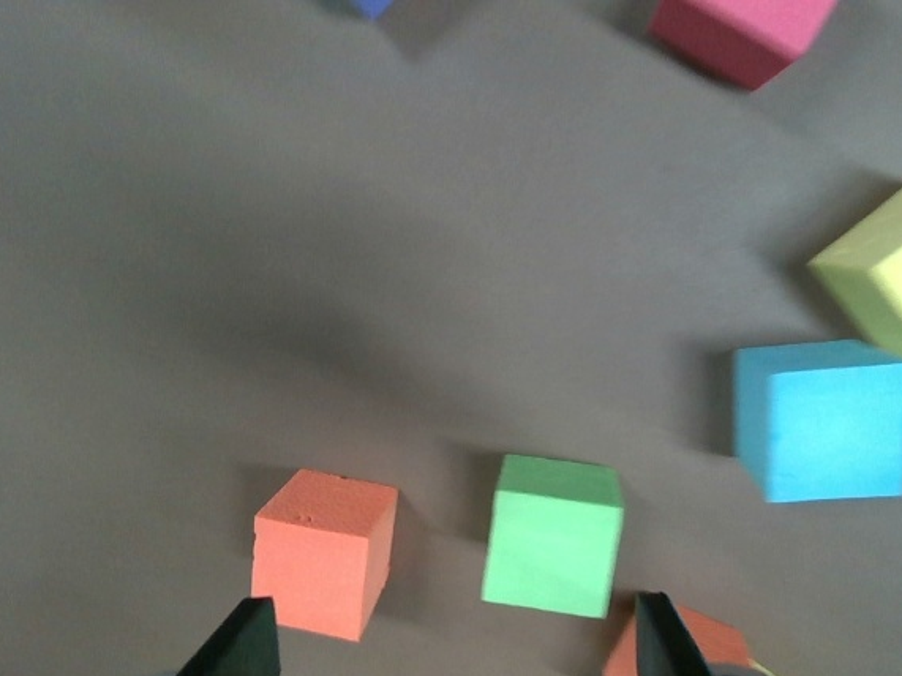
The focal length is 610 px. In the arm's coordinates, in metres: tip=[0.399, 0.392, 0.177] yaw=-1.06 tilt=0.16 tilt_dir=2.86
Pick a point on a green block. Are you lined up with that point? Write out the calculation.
Green block: pixel (552, 533)
Where the gripper would land: (513, 416)
Error right in the picture ≈ 0.023 m
Error up in the picture ≈ -0.038 m
Picture right, in the arm's axes = (cos(yaw), sin(yaw)) = (cos(-1.06), sin(-1.06)) = (0.489, -0.872)
Picture up, in the arm's axes = (-sin(yaw), cos(yaw)) = (0.872, 0.489)
Move = error right · picture right + error up · picture up = 0.023 · (0.489, -0.872) + (-0.038) · (0.872, 0.489) = (-0.022, -0.039) m
Target = tip + move = (0.399, 0.392) + (-0.022, -0.039) = (0.377, 0.353) m
Length of the move = √((-0.022)² + (-0.039)²) = 0.045 m
Lined up (within 0.02 m)? 0.045 ≥ 0.02, so no
